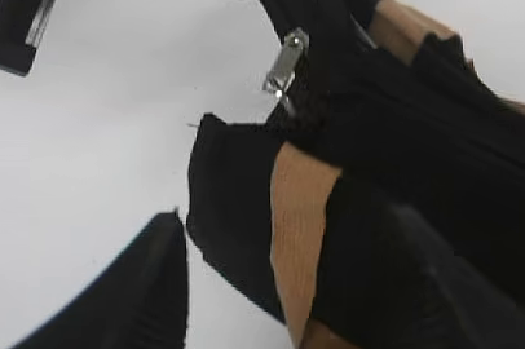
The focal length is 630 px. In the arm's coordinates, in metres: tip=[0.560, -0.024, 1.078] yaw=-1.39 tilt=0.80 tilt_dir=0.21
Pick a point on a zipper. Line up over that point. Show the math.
Zipper: pixel (285, 65)
Where the gripper would land: (294, 335)
Gap right in the image ≈ -0.001 m
Gap up in the image ≈ 0.102 m
Image right, in the arm's axes = (cos(yaw), sin(yaw)) = (cos(-1.39), sin(-1.39)) = (0.180, -0.984)
Image up, in the arm's axes = (-sin(yaw), cos(yaw)) = (0.984, 0.180)
Move = gap right * image right + gap up * image up = -0.001 * (0.180, -0.984) + 0.102 * (0.984, 0.180) = (0.100, 0.019) m
Target = tip + move = (0.560, -0.024) + (0.100, 0.019) = (0.660, -0.005) m
Distance to move = sqrt(0.100^2 + 0.019^2) = 0.102 m
Lined up to begin with (within 0.02 m)? 0.102 >= 0.02, so no
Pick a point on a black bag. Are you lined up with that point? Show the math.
Black bag: pixel (457, 164)
Where the gripper would land: (294, 335)
Gap right in the image ≈ 0.066 m
Gap up in the image ≈ 0.056 m
Image right, in the arm's axes = (cos(yaw), sin(yaw)) = (cos(-1.39), sin(-1.39)) = (0.180, -0.984)
Image up, in the arm's axes = (-sin(yaw), cos(yaw)) = (0.984, 0.180)
Move = gap right * image right + gap up * image up = 0.066 * (0.180, -0.984) + 0.056 * (0.984, 0.180) = (0.067, -0.055) m
Target = tip + move = (0.560, -0.024) + (0.067, -0.055) = (0.627, -0.079) m
Distance to move = sqrt(0.067^2 + (-0.055)^2) = 0.087 m
Lined up (within 0.02 m)? 0.087 >= 0.02, so no
